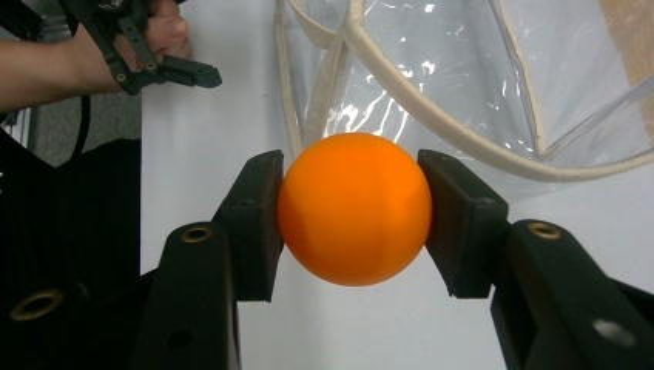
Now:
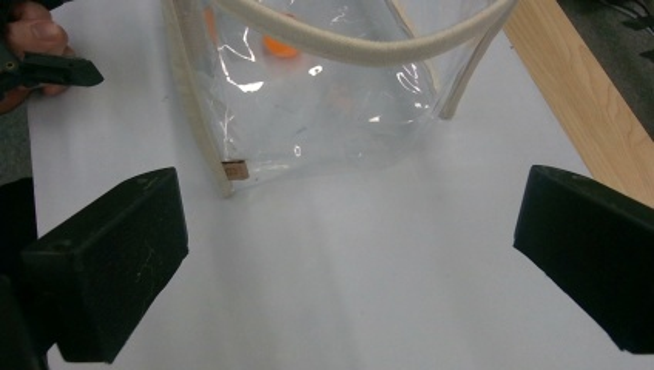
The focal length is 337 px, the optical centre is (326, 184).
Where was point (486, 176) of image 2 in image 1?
[574, 230]
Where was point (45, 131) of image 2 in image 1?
[154, 114]
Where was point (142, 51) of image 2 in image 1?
[248, 46]
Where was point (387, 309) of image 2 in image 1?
[447, 342]
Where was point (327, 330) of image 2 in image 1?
[385, 349]
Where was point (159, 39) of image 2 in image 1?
[265, 35]
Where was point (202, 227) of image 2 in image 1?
hidden
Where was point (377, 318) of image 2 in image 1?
[435, 349]
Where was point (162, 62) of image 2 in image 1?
[265, 59]
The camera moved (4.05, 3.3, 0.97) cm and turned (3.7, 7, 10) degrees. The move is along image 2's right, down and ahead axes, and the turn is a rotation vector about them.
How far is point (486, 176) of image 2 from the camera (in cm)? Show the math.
Same point in image 1: (574, 230)
Lens distortion: small
Without the rotation = (574, 230) rotated by (-3.7, -7, -10) degrees = (523, 210)
Parallax in x = 523 - 486 = 37 px
Pixels from centre = 523 - 326 = 197 px
Depth = (focal length * move right - pixels from centre * move ahead) / parallax = (337 * 4.05 - 197 * 0.97) / 37 = (1364.85 - 191.09) / 37 = 1173.76 / 37 = 31.7 cm
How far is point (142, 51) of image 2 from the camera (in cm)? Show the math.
Same point in image 1: (248, 46)
Lens distortion: small
Without the rotation = (248, 46) rotated by (-3.7, -7, -10) degrees = (184, 85)
Parallax in x = 184 - 142 = 42 px
Pixels from centre = 184 - 326 = -142 px
Depth = (focal length * move right - pixels from centre * move ahead) / parallax = (337 * 4.05 - (-142) * 0.97) / 42 = (1364.85 - (-137.74)) / 42 = 1502.59 / 42 = 35.8 cm
